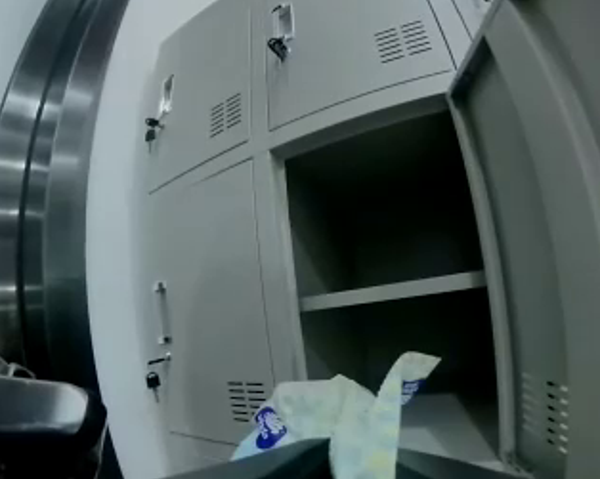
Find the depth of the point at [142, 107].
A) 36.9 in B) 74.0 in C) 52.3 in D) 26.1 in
D) 26.1 in
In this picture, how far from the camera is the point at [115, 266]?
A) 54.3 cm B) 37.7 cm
A) 54.3 cm
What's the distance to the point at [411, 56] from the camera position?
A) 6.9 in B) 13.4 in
B) 13.4 in
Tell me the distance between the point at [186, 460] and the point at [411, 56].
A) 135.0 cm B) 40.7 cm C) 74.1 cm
C) 74.1 cm
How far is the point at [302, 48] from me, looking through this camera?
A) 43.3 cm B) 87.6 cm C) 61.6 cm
A) 43.3 cm
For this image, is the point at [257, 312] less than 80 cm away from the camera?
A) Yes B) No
A) Yes
